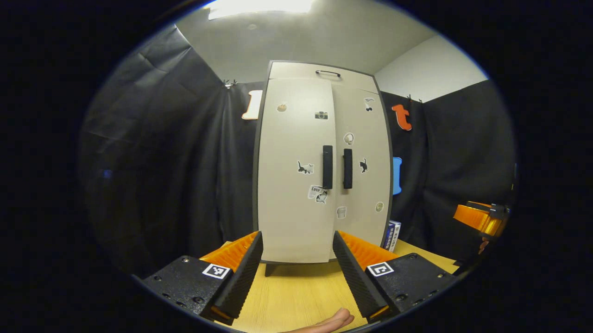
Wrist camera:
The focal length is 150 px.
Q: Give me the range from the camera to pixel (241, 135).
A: 39.1 inches
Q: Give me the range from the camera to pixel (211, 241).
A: 31.8 inches
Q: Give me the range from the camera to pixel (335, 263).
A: 21.8 inches
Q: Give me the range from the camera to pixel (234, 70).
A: 41.2 inches
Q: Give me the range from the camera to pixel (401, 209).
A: 34.5 inches
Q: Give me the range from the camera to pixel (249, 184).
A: 38.8 inches
